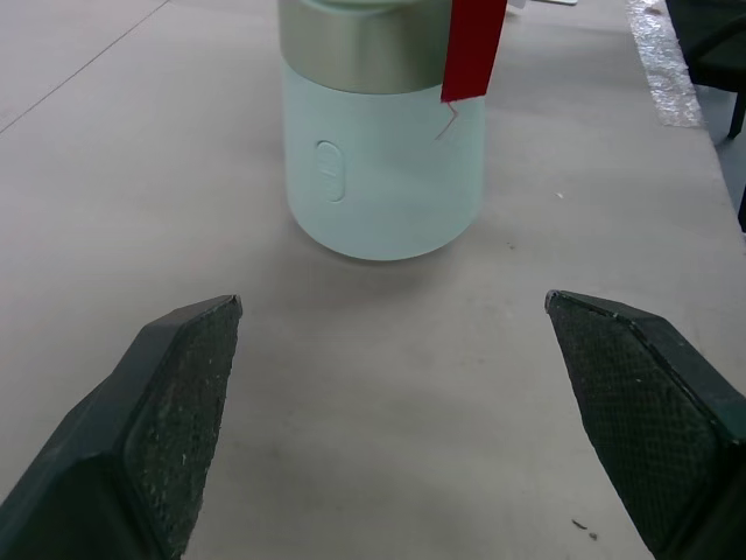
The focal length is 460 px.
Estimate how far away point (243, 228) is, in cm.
20.2
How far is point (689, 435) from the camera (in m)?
0.061
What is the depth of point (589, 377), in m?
0.085
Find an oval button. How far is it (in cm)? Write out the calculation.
Location: (330, 160)
Edge pixels: (330, 142), (330, 201)
Apparent span = 201 - 142 = 59 px
True span: about 2.1 cm
Distance from the camera = focal length * true span / apparent span = 460 * 2.1 / 59 = 16.4 cm
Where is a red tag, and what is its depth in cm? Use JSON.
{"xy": [478, 20], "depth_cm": 12.5}
